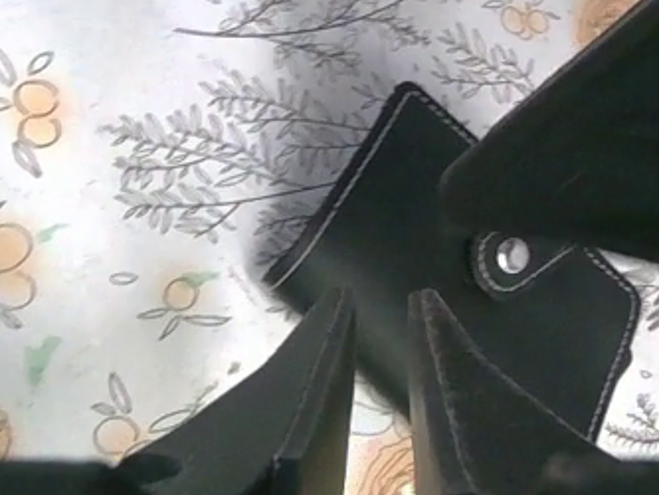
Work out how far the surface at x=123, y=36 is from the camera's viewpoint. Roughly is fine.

219 mm

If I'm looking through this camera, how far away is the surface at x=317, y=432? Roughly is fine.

91 mm

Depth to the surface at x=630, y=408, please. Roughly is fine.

274 mm

